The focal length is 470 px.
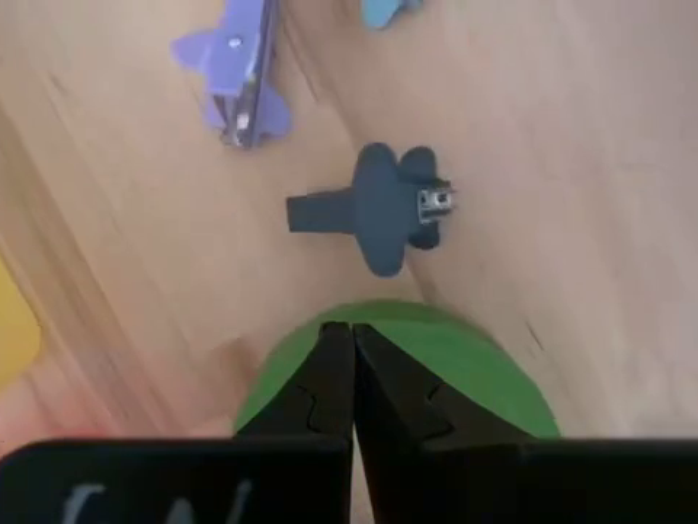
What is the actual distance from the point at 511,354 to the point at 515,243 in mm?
43

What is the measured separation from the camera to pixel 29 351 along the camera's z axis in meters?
0.176

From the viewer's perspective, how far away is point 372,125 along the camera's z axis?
0.170m

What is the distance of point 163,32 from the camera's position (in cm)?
16.3

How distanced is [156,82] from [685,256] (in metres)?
0.202

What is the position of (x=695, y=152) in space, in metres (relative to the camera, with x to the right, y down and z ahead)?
(0.120, -0.038, 0.172)

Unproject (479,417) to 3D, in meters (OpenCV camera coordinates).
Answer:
(0.017, 0.021, 0.065)

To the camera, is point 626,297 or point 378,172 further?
point 626,297

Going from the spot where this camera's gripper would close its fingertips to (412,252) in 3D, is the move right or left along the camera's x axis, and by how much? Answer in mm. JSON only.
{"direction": "right", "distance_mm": 22}

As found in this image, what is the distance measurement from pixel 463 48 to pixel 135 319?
0.158 meters

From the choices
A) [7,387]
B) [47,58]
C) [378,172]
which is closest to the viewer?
[378,172]

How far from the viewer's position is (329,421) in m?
0.062

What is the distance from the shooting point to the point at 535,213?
0.577ft

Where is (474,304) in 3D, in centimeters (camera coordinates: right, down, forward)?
(4.7, 1.6, 18.2)

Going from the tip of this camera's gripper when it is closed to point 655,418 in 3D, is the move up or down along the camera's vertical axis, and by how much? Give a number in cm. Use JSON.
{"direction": "down", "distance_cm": 4.0}

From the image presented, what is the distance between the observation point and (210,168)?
6.76 inches

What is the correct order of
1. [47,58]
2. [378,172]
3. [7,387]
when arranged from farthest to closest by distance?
[7,387] > [47,58] > [378,172]

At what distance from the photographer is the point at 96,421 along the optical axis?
0.189m

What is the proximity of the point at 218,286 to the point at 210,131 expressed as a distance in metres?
0.058

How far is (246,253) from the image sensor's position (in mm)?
177

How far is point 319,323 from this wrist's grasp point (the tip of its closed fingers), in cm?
6.8

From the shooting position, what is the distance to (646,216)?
0.176m

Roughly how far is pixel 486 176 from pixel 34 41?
17.2cm

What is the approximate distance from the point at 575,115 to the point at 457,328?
84 millimetres

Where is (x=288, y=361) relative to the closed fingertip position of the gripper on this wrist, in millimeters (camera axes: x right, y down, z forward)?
(-23, 15, 56)

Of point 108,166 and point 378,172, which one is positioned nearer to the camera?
point 378,172
